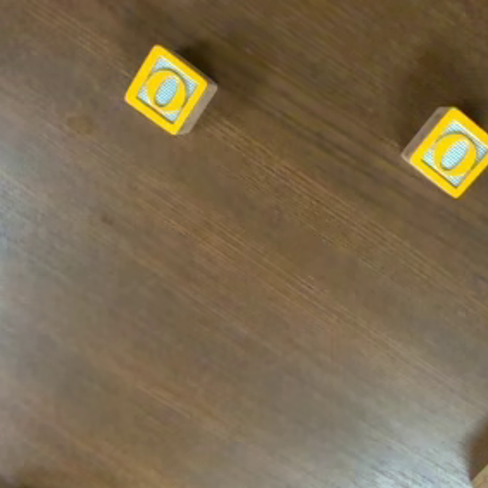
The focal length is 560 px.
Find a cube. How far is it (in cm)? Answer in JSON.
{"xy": [169, 92], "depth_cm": 26.3}
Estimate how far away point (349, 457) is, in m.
0.350
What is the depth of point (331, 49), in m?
0.277
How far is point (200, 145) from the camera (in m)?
0.301
